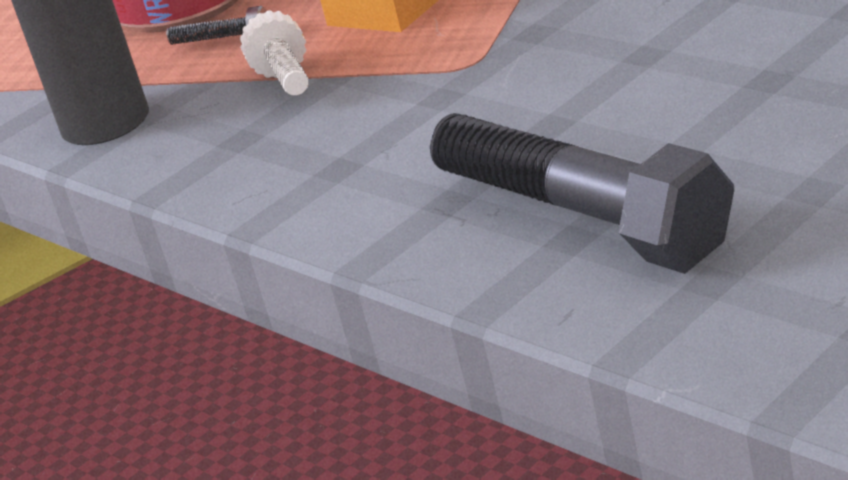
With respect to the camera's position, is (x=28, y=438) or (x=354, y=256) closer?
(x=354, y=256)

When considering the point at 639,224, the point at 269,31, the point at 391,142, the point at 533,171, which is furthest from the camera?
the point at 269,31

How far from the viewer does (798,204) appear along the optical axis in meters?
0.438

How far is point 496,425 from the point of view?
1833mm

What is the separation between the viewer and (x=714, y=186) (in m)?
0.421

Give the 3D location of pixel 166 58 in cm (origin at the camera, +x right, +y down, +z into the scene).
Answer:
(-8.4, -5.9, 59.3)

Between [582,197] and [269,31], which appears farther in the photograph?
[269,31]

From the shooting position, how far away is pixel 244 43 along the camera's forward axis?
0.555m

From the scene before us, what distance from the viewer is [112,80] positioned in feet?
1.784

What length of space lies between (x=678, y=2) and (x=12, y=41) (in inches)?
9.36

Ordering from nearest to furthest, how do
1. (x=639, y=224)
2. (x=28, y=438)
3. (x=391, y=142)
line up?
(x=639, y=224)
(x=391, y=142)
(x=28, y=438)

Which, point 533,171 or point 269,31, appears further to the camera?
point 269,31

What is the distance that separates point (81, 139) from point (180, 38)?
0.058 m

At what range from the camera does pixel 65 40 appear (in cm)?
53.3

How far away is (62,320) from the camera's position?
7.204 feet

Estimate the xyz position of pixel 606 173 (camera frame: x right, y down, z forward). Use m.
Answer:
(0.043, -0.016, 0.432)

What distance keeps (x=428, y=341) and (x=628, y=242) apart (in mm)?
55

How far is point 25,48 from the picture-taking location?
62.7 cm

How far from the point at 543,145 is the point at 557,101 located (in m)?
0.062

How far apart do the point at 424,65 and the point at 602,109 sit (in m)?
0.069

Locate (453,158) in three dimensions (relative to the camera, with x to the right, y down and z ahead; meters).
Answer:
(0.008, -0.021, 0.467)

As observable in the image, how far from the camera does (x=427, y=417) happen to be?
6.135 ft

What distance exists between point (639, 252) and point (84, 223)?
0.189 meters
